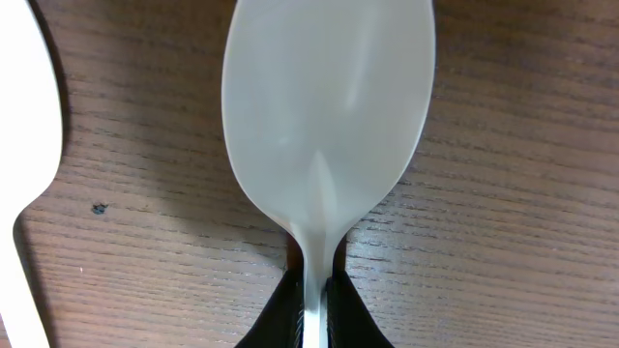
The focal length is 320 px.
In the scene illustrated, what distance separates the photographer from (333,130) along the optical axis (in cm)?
6.8

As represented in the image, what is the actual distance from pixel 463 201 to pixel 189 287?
0.085 m

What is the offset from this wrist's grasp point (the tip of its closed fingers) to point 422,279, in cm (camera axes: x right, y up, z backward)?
(3.5, 0.1, -0.2)

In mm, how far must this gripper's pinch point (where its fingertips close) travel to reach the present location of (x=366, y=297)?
20

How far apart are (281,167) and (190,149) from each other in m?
0.022

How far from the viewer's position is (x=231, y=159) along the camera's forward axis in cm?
7.0

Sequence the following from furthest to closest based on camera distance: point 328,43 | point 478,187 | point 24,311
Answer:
point 24,311
point 478,187
point 328,43

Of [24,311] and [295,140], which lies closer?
[295,140]

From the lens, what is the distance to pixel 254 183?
0.241 feet

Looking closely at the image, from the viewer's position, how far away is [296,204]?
3.08 inches

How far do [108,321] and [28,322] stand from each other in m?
0.026

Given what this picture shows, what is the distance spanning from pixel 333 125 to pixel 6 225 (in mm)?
90

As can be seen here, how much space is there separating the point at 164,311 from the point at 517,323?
0.122 meters

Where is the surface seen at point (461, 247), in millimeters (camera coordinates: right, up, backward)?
(43, -21, -90)

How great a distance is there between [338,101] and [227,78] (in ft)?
0.073

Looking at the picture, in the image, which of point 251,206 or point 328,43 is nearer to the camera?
point 328,43

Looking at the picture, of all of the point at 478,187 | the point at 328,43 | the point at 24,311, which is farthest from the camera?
the point at 24,311

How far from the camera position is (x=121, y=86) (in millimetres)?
65

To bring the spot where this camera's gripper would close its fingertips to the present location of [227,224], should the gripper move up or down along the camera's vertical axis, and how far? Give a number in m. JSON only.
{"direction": "up", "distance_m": 0.020}

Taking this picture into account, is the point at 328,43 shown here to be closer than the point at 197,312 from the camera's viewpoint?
Yes

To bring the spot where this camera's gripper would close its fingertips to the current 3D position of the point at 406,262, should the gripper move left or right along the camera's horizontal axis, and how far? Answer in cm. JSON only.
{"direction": "right", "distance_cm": 2.9}

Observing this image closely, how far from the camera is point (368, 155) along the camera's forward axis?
72 mm

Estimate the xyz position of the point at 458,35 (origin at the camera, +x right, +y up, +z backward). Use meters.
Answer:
(0.029, 0.027, -0.060)

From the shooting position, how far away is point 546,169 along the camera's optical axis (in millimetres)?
77

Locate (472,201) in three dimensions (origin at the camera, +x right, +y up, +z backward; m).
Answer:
(0.042, -0.007, -0.082)

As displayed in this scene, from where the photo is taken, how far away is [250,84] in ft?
0.201

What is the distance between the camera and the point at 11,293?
98mm
